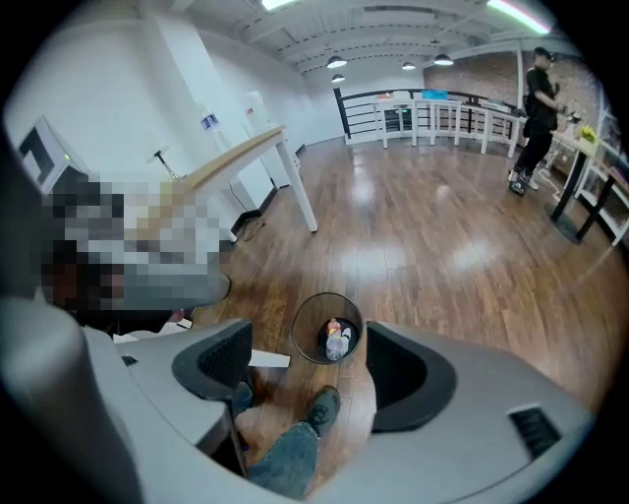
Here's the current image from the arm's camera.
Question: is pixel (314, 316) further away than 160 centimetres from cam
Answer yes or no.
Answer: No

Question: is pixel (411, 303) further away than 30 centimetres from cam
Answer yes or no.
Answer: Yes

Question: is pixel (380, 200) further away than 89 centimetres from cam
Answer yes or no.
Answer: Yes

